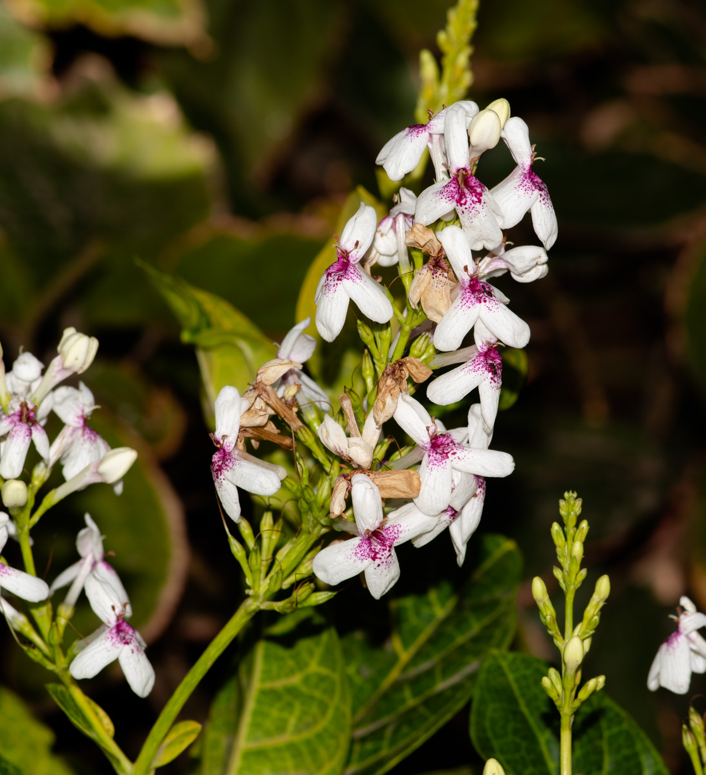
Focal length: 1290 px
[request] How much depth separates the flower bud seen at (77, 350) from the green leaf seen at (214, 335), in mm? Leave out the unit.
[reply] 39
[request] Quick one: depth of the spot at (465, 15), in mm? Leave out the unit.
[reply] 289
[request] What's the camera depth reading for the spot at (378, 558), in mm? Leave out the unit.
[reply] 224
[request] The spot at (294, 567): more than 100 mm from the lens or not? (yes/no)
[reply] Yes.
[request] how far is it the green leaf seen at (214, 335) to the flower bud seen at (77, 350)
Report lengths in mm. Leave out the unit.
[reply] 45
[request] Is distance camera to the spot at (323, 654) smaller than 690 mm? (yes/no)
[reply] Yes.
